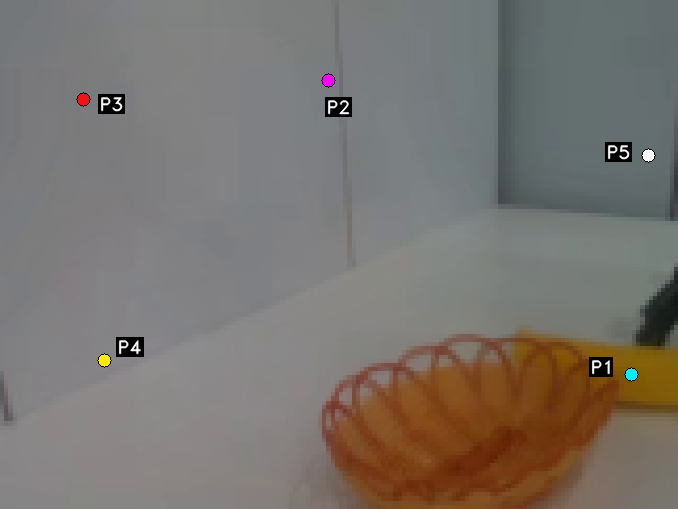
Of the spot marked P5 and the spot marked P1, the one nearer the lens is the spot marked P1.
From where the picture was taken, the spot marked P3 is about 45 cm away.
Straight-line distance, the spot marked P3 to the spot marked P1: 41 cm.
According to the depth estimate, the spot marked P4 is 50 cm from the camera.
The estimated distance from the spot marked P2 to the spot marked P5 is 48 cm.
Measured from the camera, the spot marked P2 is 64 cm away.
